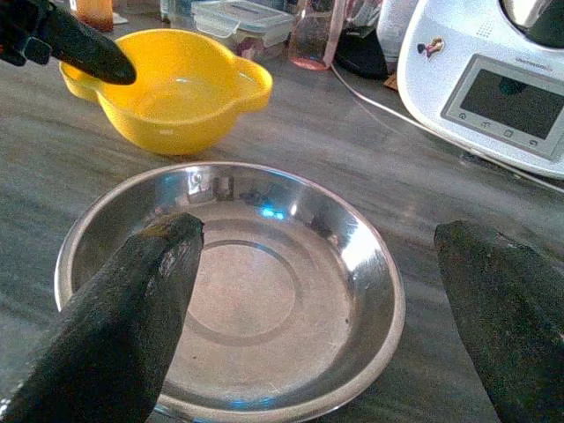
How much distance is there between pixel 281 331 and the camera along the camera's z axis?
0.18 meters

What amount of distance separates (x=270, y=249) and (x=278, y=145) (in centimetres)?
15.1

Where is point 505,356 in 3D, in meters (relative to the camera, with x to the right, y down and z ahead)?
(0.045, 0.031, 0.071)

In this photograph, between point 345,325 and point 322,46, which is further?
point 322,46

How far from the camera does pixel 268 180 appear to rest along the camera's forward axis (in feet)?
0.77

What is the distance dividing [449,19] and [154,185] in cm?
40.5

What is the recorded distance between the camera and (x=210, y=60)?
0.29 m

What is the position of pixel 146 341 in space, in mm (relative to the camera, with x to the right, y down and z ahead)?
(-25, 25, 65)

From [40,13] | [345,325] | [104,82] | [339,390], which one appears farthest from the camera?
[104,82]

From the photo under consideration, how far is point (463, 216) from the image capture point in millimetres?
313

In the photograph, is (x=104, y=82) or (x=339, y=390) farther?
(x=104, y=82)

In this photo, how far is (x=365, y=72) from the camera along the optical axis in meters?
0.57

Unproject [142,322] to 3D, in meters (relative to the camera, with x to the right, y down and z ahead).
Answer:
(-0.025, 0.021, 0.063)

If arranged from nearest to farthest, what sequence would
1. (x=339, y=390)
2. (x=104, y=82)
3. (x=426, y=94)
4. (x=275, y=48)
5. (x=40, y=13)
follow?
1. (x=339, y=390)
2. (x=40, y=13)
3. (x=104, y=82)
4. (x=426, y=94)
5. (x=275, y=48)

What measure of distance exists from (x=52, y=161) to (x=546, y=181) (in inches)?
18.69

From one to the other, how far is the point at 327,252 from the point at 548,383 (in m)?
0.16

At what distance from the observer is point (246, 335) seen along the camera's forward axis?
0.17 m

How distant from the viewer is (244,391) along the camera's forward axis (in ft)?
0.49

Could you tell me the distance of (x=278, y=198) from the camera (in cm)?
23.5

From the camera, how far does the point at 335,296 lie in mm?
195

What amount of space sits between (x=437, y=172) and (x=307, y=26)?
0.31 meters

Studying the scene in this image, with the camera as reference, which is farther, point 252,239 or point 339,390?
point 252,239

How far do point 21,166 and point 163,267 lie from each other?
9.17 inches
